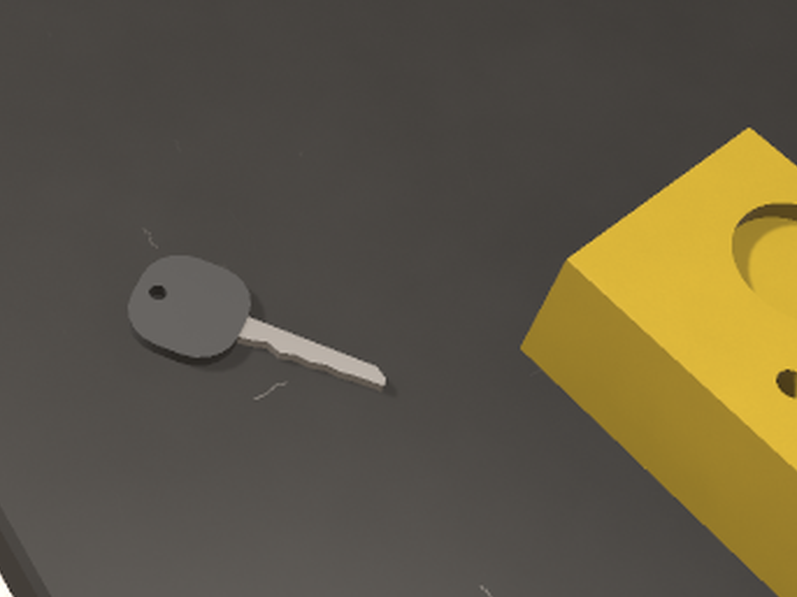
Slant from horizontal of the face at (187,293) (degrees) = 0
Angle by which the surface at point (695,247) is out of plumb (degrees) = 90
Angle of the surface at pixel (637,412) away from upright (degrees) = 0
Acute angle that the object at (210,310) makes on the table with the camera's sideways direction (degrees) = 18
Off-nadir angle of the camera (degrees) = 37
